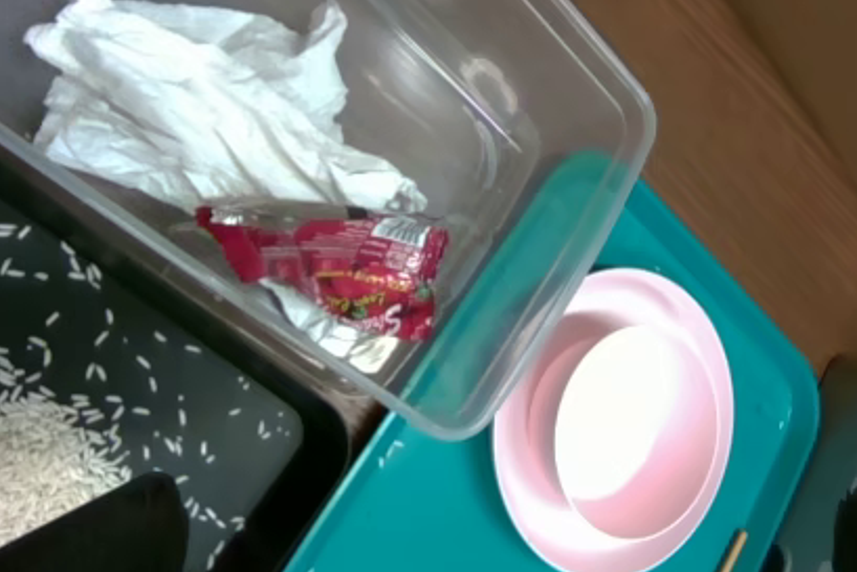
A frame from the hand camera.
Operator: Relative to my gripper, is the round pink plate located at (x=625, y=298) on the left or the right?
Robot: right
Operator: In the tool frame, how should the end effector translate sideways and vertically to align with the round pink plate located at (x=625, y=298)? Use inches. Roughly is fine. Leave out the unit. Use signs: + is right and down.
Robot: (3, 5)
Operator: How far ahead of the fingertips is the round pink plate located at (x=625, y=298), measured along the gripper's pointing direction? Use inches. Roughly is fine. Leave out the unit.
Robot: 12
